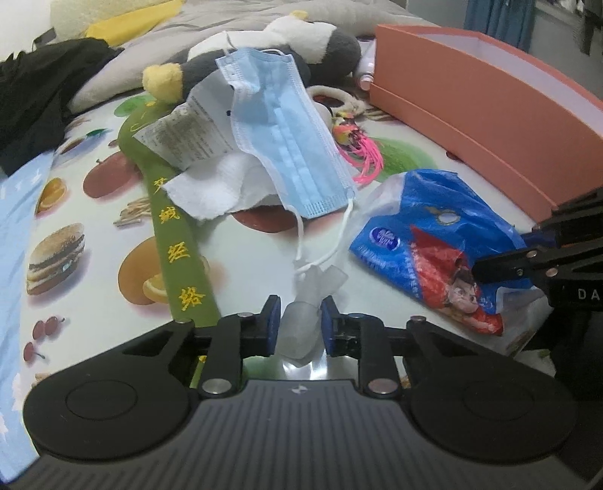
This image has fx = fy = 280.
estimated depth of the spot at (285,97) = 25 cm
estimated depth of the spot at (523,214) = 23 cm
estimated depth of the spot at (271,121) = 24 cm
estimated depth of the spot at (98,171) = 30 cm
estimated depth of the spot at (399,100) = 32 cm
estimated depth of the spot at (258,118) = 23 cm
